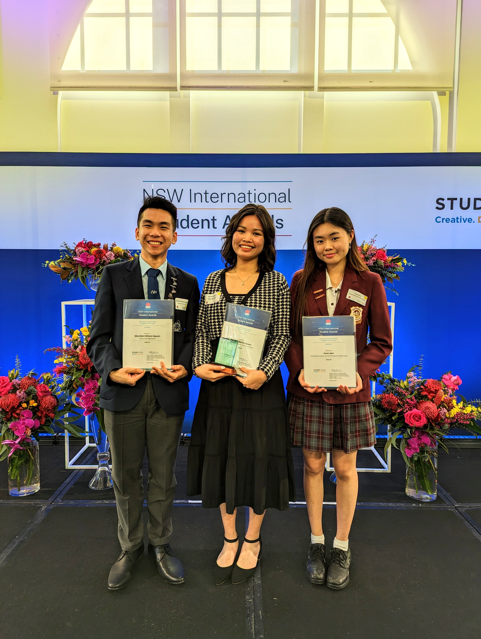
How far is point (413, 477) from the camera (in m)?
2.62
